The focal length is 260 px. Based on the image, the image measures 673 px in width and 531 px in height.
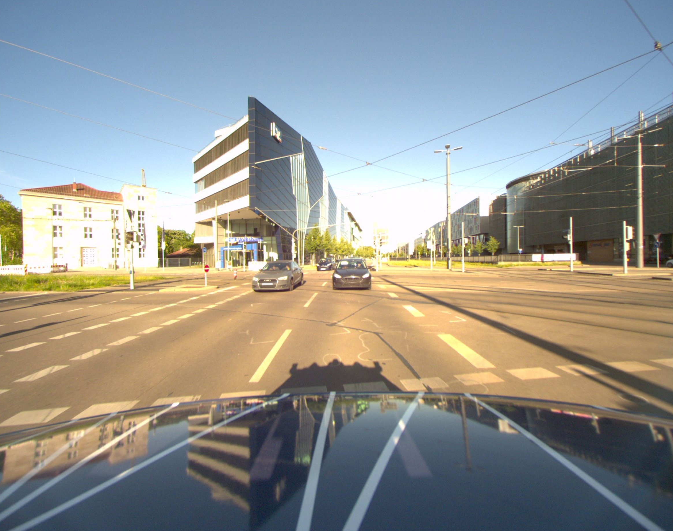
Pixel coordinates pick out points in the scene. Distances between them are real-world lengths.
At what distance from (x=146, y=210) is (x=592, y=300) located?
61.5 m

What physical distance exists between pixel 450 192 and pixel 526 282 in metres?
14.2

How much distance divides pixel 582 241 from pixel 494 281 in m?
70.8

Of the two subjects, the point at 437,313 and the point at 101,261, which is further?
the point at 101,261

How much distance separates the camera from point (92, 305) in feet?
33.8

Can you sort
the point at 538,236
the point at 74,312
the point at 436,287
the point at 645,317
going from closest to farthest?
the point at 645,317 → the point at 74,312 → the point at 436,287 → the point at 538,236

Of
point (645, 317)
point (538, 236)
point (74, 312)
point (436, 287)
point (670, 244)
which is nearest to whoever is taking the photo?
point (645, 317)

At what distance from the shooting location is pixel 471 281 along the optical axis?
1594 cm

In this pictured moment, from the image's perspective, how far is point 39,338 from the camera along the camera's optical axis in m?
6.05

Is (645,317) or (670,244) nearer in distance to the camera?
(645,317)

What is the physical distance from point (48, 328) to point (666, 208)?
6756cm

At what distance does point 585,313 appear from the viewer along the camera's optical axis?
7.12m

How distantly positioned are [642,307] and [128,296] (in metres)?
19.3

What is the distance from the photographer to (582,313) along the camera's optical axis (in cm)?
714

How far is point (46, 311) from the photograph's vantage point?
31.0ft

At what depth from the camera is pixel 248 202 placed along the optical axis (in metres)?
33.7

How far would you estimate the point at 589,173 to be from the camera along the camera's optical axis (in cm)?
5464

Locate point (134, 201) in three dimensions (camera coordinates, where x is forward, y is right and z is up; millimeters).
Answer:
(47923, -37656, 12008)

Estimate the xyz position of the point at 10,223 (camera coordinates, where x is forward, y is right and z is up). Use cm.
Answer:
(5708, -7256, 943)

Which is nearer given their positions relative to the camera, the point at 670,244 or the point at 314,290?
the point at 314,290

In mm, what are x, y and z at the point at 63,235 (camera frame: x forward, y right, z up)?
(43074, -45742, 5105)

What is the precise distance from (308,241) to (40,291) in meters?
31.1

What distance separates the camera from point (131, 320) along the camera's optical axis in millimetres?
7575
